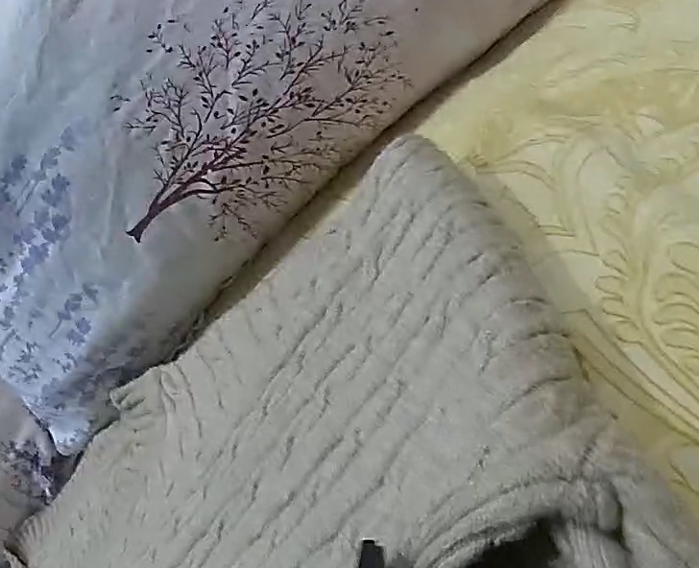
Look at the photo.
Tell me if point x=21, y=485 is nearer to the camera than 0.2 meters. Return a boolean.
false
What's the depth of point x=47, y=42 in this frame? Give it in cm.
21 centimeters
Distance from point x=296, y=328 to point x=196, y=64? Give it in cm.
11 centimeters
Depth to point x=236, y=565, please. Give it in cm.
16 centimeters
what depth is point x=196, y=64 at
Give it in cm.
22 centimeters
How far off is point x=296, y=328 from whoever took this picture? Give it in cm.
20 centimeters
